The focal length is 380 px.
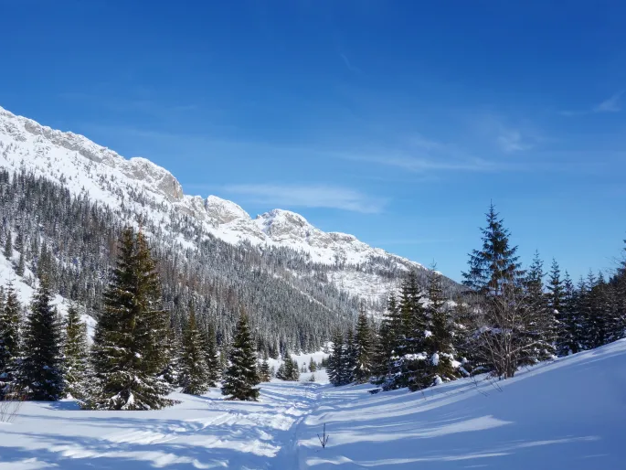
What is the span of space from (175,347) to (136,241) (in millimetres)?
24111

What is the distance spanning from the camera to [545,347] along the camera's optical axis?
87.9 ft

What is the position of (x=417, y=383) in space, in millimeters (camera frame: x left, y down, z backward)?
(-6614, 9460, -24040)

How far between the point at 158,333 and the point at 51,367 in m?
13.6

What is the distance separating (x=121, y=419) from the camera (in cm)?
1199

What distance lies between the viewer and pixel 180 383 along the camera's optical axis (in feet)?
129

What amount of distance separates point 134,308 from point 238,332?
1271 centimetres

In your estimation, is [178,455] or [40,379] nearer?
[178,455]

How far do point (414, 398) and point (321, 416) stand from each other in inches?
165

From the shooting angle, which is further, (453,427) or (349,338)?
(349,338)

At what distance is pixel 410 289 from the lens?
30.4m

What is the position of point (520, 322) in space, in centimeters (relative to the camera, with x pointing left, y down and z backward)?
(-956, 404, -1755)

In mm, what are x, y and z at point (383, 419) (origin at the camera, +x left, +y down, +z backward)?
(-2399, 6305, -12898)

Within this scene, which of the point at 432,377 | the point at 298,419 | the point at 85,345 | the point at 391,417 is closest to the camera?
the point at 391,417

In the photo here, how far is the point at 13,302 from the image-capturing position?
1239 inches

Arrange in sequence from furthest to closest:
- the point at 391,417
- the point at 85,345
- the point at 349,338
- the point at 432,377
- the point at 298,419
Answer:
1. the point at 349,338
2. the point at 85,345
3. the point at 432,377
4. the point at 298,419
5. the point at 391,417

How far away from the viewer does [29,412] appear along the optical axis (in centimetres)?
1194

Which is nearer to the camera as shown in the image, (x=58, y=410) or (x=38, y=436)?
(x=38, y=436)

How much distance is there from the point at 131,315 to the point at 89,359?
3594 mm

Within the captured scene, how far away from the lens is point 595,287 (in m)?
38.7

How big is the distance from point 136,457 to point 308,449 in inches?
157

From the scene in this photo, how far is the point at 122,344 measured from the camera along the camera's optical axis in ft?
59.5

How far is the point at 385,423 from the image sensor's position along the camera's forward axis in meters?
11.8
